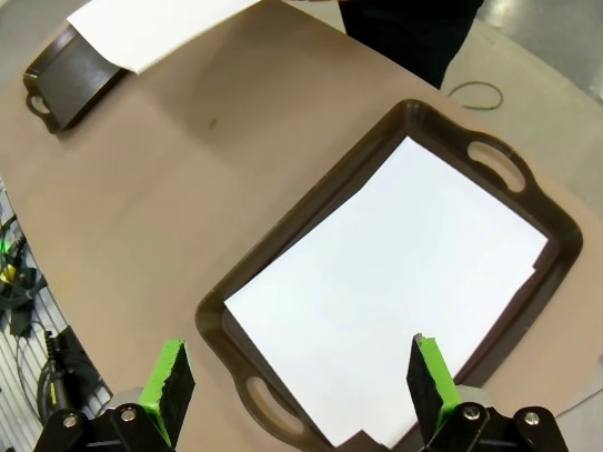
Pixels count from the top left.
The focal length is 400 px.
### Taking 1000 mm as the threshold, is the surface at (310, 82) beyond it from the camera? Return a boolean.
false

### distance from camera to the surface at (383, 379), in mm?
416

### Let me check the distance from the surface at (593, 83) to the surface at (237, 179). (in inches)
67.0

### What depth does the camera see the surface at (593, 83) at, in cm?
135.8

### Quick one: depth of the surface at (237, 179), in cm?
53.1

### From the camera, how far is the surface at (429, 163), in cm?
48.1

